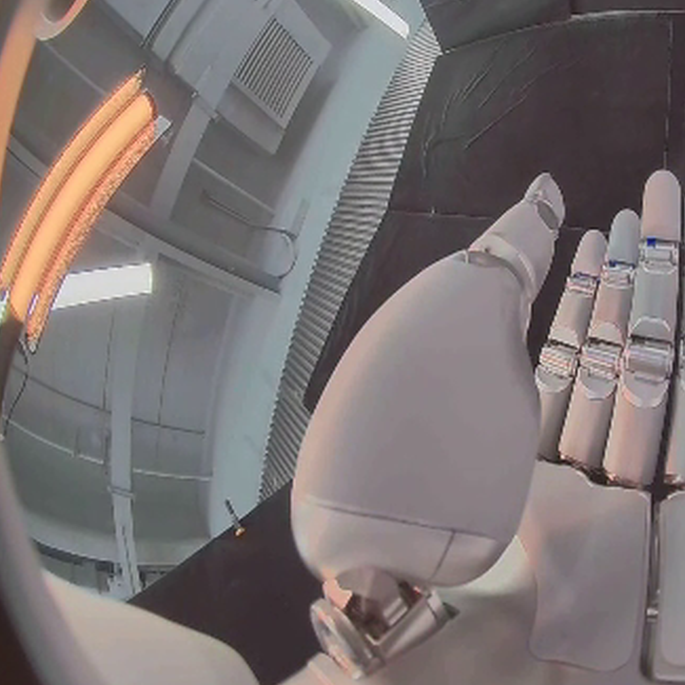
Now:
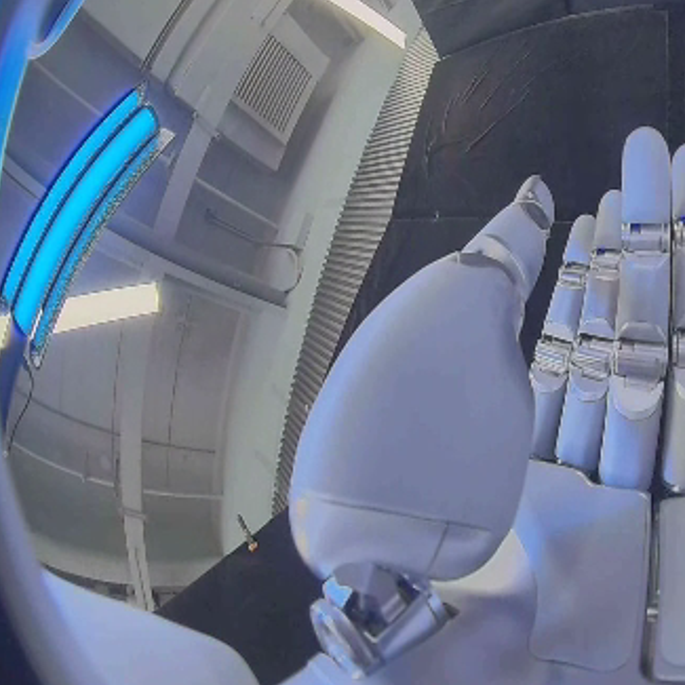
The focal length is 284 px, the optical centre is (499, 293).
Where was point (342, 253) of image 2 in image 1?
[337, 242]
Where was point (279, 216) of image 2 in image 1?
[275, 200]
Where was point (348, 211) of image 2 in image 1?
[345, 200]
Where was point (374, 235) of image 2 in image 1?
[369, 225]
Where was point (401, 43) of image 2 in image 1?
[404, 33]
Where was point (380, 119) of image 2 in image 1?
[380, 109]
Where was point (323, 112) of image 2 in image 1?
[323, 98]
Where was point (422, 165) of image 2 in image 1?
[420, 159]
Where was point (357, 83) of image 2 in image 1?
[358, 71]
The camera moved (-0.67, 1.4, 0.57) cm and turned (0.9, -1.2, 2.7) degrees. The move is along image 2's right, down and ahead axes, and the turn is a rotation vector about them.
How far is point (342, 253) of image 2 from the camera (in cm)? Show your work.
Same point in image 1: (337, 242)
Lens distortion: too large to triangulate
Depth by eye ≈ 126.1 cm
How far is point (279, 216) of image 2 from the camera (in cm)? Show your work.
Same point in image 1: (275, 200)
Lens distortion: too large to triangulate
Depth by eye ≈ 152.4 cm
